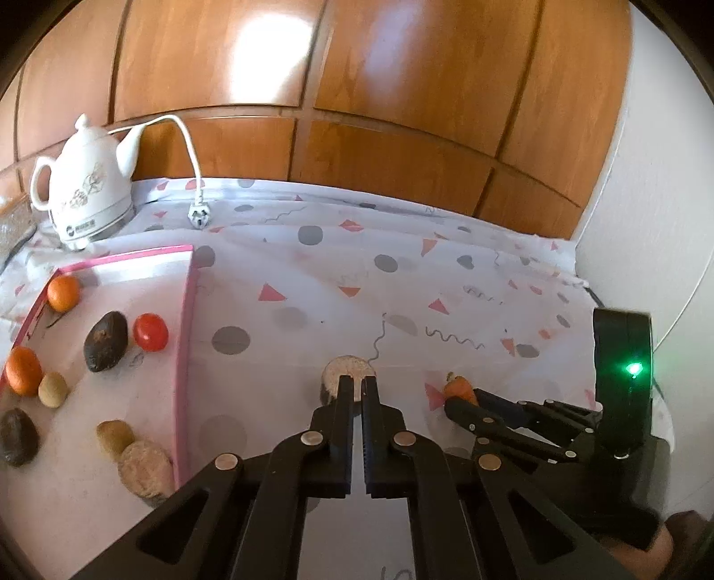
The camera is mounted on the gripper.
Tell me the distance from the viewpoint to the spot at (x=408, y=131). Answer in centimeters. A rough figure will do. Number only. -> 40
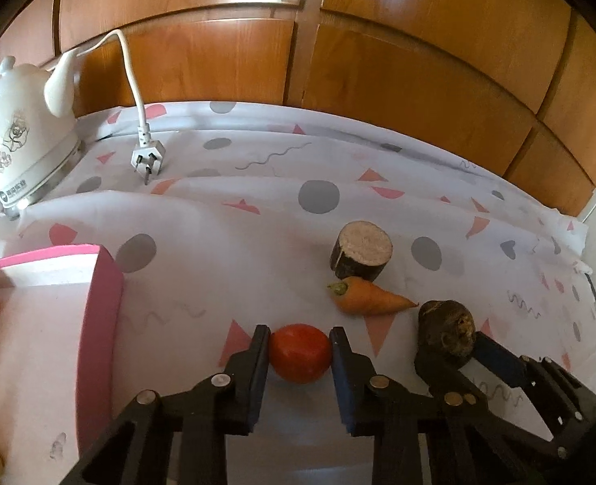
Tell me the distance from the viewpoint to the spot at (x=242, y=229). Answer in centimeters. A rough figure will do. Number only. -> 16
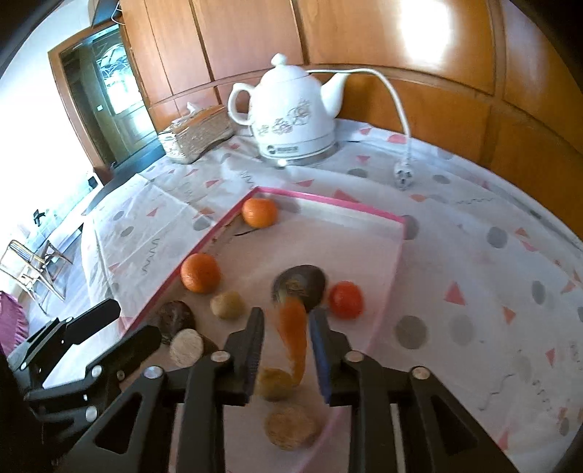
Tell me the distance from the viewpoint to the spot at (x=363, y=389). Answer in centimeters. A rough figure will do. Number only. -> 6
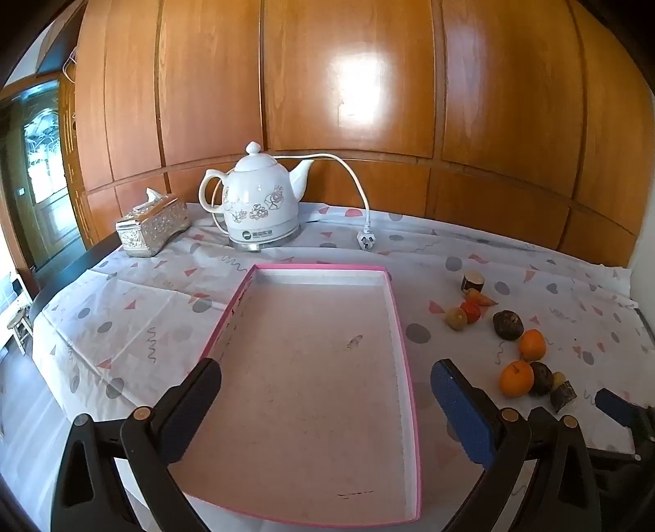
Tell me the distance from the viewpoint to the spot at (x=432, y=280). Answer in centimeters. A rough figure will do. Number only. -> 36
